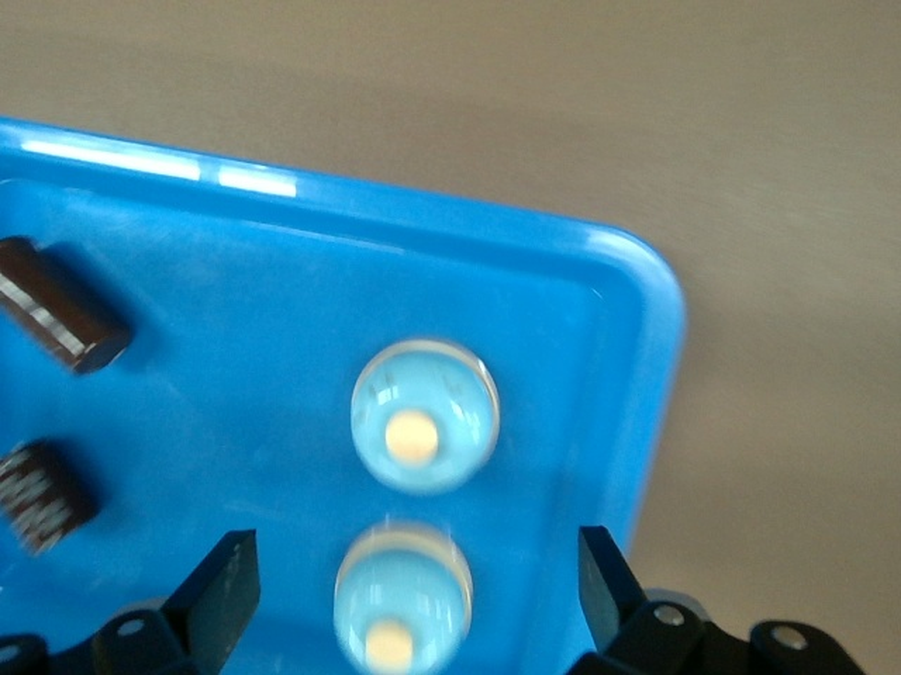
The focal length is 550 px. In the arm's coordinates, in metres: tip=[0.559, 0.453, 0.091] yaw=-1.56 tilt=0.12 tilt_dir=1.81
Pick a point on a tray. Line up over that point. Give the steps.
Tray: pixel (261, 280)
Going straight down, the gripper lands at: (439, 474)
Gap right in the image ~ -0.084 m
Gap up in the image ~ 0.075 m
Image right, in the arm's axes = (cos(yaw), sin(yaw)) = (cos(-1.56), sin(-1.56)) = (0.011, -1.000)
Image up, in the arm's axes = (-sin(yaw), cos(yaw)) = (1.000, 0.011)
Move = gap right * image right + gap up * image up = -0.084 * (0.011, -1.000) + 0.075 * (1.000, 0.011) = (0.074, 0.085) m
Goal = tip + move = (0.559, 0.453) + (0.074, 0.085) = (0.633, 0.538) m
Length of the move = sqrt(0.074**2 + 0.085**2) = 0.113 m
Lined up already (within 0.02 m)? 0.113 >= 0.02, so no
